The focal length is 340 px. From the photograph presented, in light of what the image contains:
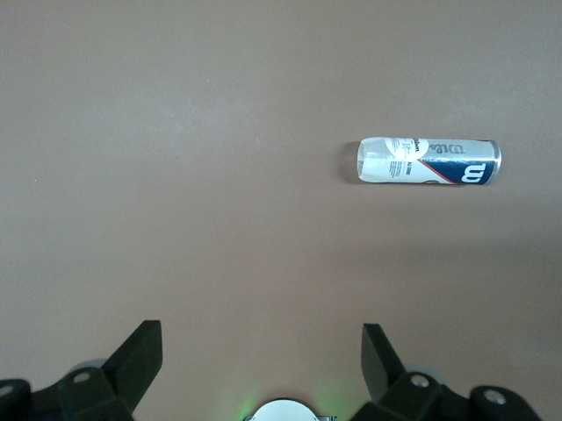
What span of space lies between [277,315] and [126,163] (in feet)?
1.349

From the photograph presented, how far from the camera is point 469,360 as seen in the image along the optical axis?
673mm

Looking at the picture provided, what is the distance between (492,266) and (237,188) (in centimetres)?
50.2

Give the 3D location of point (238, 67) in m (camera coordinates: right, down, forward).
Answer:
(-0.080, -0.258, 0.598)

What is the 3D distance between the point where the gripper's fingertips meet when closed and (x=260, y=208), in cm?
48.2

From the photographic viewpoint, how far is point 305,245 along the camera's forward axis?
0.648 metres

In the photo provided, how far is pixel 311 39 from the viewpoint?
58.5 centimetres

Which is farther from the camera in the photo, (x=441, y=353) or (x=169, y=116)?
(x=441, y=353)

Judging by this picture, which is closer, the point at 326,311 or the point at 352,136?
the point at 352,136

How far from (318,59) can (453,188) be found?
0.336 meters

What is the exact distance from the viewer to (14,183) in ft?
2.139

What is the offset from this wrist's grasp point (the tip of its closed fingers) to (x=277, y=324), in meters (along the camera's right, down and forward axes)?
(-0.001, 0.157, 0.513)

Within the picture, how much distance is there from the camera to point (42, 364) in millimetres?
718

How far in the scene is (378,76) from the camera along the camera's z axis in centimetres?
59.1

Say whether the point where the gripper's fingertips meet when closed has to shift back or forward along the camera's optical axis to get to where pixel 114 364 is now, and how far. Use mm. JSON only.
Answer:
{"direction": "back", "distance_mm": 48}

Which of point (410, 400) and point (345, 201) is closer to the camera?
point (410, 400)

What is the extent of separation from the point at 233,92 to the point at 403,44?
12.05 inches

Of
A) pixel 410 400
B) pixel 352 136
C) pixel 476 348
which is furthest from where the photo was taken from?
pixel 476 348

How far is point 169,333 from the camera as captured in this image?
0.692 metres

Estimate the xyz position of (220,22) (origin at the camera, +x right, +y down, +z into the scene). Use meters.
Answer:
(-0.109, -0.333, 0.586)

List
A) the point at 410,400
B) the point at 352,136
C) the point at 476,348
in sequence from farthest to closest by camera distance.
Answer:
the point at 476,348, the point at 352,136, the point at 410,400

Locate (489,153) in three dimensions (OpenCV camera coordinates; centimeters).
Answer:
(32.6, -9.6, 53.5)

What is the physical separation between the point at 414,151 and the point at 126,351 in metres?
0.517

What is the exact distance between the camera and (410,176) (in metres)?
0.554

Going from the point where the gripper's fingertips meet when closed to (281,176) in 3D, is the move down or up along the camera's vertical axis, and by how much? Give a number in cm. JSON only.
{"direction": "up", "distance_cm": 13.1}

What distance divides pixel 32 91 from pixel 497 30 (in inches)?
32.66

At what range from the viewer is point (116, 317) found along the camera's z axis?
691 mm
